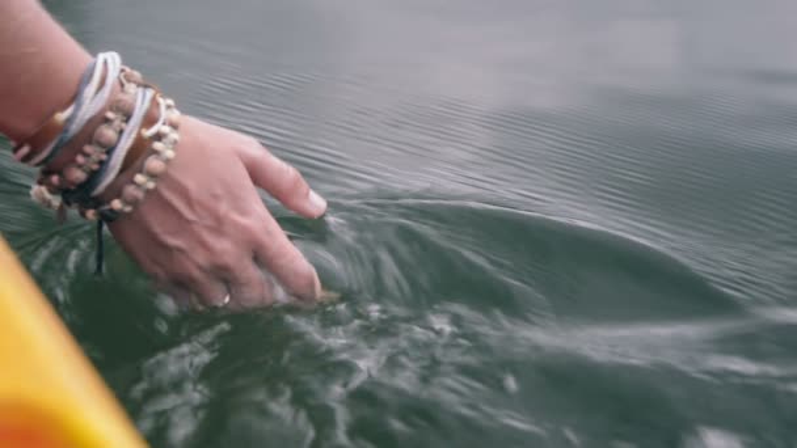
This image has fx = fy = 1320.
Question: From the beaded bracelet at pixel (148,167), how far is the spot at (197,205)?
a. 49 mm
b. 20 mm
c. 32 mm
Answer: c. 32 mm

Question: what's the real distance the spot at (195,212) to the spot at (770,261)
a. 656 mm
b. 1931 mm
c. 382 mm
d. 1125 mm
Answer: c. 382 mm

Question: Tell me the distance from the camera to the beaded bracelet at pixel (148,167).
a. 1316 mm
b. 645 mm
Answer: b. 645 mm

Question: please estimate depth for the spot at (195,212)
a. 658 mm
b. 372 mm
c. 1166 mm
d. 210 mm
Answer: a. 658 mm

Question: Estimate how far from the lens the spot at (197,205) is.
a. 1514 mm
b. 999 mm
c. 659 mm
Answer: c. 659 mm

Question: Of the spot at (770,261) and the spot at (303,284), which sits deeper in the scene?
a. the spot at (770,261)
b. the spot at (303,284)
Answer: a. the spot at (770,261)

